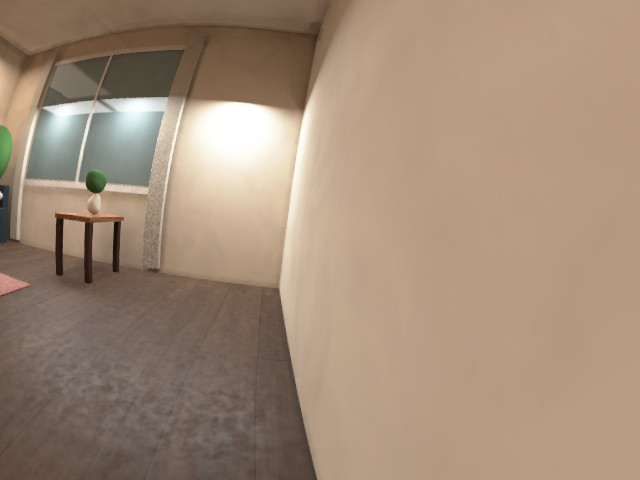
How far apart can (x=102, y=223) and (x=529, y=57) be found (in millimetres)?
3004

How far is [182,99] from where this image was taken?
2007 millimetres

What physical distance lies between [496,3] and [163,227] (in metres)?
2.590

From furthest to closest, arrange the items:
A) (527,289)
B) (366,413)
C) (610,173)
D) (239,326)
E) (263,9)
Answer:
(263,9)
(239,326)
(366,413)
(527,289)
(610,173)

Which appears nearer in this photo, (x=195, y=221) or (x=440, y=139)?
(x=440, y=139)

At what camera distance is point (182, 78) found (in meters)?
1.979

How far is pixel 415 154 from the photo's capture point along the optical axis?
306 millimetres

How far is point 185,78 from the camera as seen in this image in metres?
1.985

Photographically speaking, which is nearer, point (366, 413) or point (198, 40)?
point (366, 413)

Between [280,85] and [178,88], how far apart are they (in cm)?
100.3

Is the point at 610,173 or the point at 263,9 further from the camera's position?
the point at 263,9

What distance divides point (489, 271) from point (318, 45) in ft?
8.384

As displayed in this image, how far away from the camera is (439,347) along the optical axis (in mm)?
217

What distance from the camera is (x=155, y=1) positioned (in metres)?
1.457

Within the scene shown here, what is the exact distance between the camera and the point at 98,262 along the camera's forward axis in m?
2.000

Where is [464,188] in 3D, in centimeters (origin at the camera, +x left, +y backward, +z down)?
(-13.1, -21.3, -4.7)

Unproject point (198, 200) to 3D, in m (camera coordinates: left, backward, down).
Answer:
(1.099, -2.202, -0.357)

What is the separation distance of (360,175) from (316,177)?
1.842 ft

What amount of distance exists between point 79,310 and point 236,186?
1.639 m

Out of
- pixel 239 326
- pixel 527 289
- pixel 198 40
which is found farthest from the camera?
pixel 198 40

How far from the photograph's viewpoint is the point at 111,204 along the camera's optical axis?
6.625ft

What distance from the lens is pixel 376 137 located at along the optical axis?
17.44 inches

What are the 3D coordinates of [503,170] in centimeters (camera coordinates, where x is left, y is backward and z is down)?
(-14.2, -16.6, -5.4)
